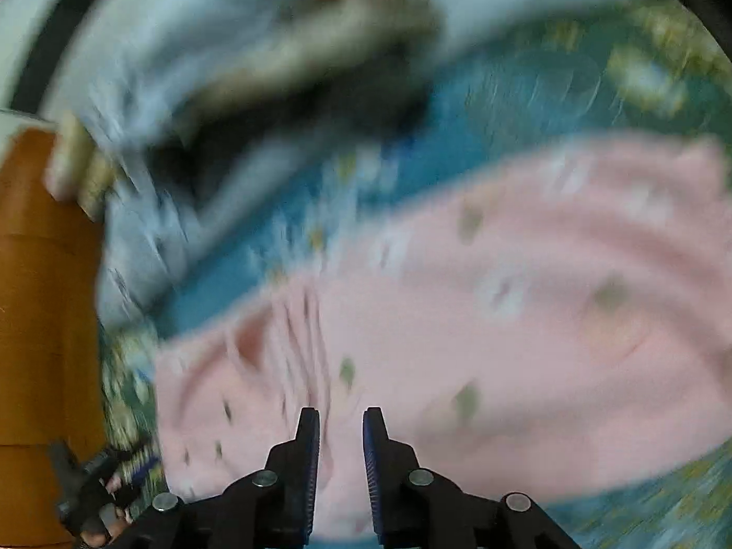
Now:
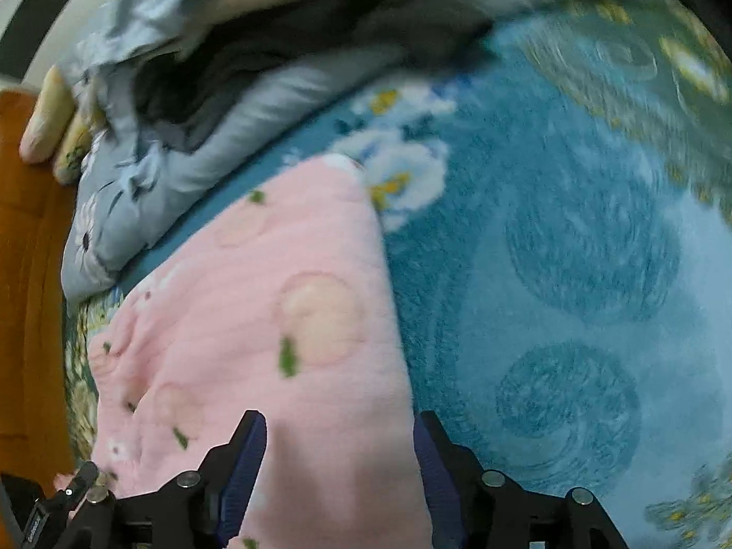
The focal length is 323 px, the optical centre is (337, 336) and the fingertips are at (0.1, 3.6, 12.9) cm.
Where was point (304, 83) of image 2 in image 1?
[280, 157]
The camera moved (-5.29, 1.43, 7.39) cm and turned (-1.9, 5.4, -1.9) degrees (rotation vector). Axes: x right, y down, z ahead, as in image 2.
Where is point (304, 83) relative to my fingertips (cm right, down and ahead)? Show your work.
In image 1: (280, 157)
Lens distortion: too large to triangulate
Estimated depth: about 21.2 cm
Right of the camera: about -2.8 cm
Down from the camera: about -21.6 cm
From the fingertips = (right, down, depth) - fingertips = (-2.8, -21.6, 21.2) - (0.1, 3.6, 12.9) = (-2.9, -25.2, 8.3) cm
Between the fingers? no
